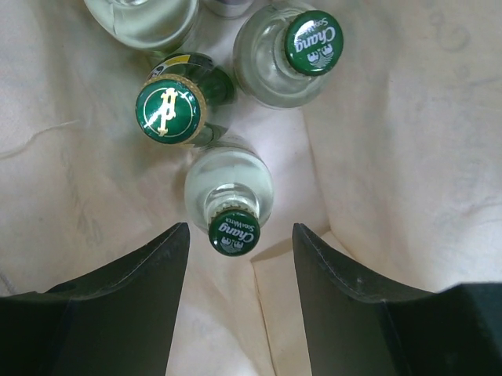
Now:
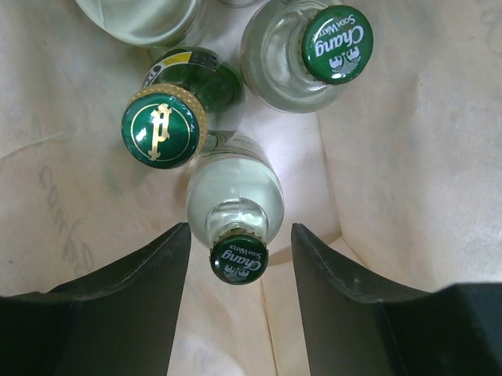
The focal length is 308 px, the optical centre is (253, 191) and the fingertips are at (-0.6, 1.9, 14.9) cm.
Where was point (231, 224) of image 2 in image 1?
[227, 202]
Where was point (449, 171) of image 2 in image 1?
[418, 155]
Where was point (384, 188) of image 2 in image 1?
[365, 178]
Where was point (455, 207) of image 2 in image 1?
[424, 186]
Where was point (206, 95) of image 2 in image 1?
[205, 89]
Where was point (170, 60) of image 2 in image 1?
[171, 61]
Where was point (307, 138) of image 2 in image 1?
[296, 138]
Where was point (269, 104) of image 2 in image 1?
[259, 100]
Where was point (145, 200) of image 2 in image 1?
[146, 190]
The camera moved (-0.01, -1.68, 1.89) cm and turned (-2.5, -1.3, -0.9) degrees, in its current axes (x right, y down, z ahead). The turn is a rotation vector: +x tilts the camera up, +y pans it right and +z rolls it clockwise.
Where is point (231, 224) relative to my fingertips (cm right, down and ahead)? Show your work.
Same point in image 1: (227, 202)
Lens distortion: small
With the camera's turn undone = (227, 202) rotated by (2.5, 1.3, 0.9) degrees = (234, 188)
Shift in y = 188 - 224 = -36 px
Pixels from centre = 188 - 191 = -3 px
Depth = (focal length * move down - pixels from centre * move ahead) / shift = (308 * (-1.68) - (-3) * 1.89) / (-36) = (-517.44 - (-5.67)) / (-36) = -511.77 / (-36) = 14.2 cm
Right of the camera = (x - centre x) * depth / focal length = (231 - 253) * 14.2 / 308 = -1.0 cm
Down from the camera = (y - centre y) * depth / focal length = (224 - 191) * 14.2 / 308 = 1.5 cm
From the fingertips = (right, down, depth) - fingertips = (-1.0, 1.5, 14.2) - (-0.6, 1.9, 14.9) = (-0.4, -0.4, -0.7) cm
If I closed now, would that point be between the fingertips? yes
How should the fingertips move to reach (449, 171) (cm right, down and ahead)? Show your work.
Same point in image 1: (418, 155)
Lens distortion: small
With the camera's turn undone = (418, 155) rotated by (2.5, 1.3, 0.9) degrees = (429, 143)
Shift in y = 143 - 171 = -28 px
Pixels from centre = 143 - 191 = -48 px
Depth = (focal length * move down - pixels from centre * move ahead) / shift = (308 * (-1.68) - (-48) * 1.89) / (-28) = (-517.44 - (-90.72)) / (-28) = -426.72 / (-28) = 15.2 cm
Right of the camera = (x - centre x) * depth / focal length = (449 - 253) * 15.2 / 308 = 9.7 cm
Down from the camera = (y - centre y) * depth / focal length = (171 - 191) * 15.2 / 308 = -1.0 cm
From the fingertips = (right, down, depth) - fingertips = (9.7, -1.0, 15.2) - (-0.6, 1.9, 14.9) = (10.3, -2.9, 0.3) cm
If I closed now, would that point be between the fingertips? no
